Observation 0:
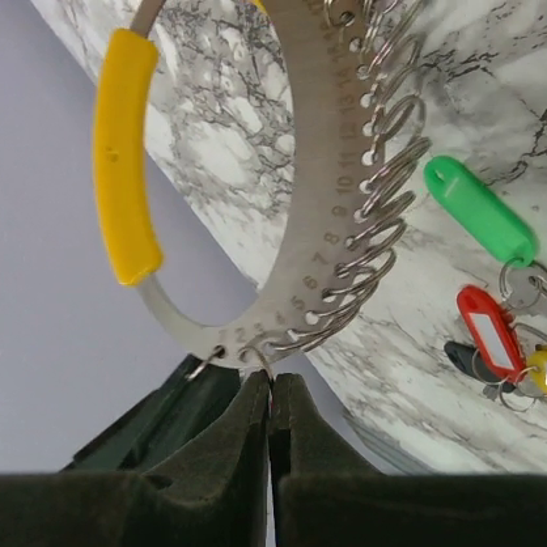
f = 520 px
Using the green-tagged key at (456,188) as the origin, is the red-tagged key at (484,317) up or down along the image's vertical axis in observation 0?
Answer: down
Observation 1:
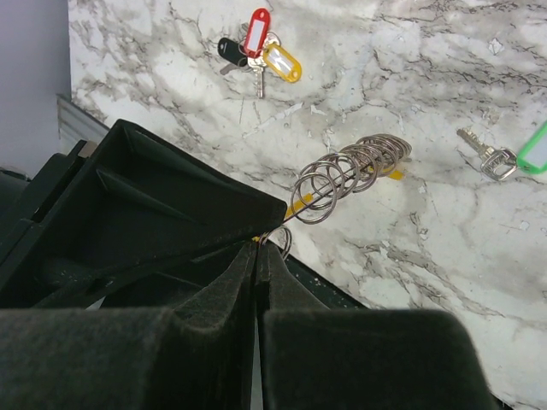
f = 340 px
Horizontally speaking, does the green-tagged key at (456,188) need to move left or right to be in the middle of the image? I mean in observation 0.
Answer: left
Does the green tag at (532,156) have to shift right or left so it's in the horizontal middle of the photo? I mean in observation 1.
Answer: left
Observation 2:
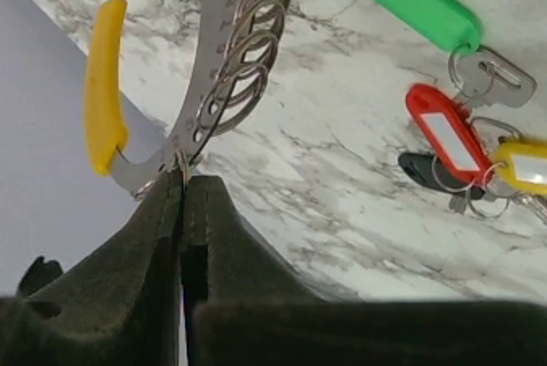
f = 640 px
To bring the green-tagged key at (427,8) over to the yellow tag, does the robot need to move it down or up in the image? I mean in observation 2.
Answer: down
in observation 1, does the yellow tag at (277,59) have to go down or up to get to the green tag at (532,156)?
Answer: down
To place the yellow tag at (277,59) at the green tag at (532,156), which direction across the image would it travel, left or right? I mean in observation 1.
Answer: right
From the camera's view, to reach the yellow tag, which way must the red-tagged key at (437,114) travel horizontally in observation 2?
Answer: right
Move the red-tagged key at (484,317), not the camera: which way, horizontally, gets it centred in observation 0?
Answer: left
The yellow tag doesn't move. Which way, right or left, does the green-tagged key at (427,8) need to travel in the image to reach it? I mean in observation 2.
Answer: right
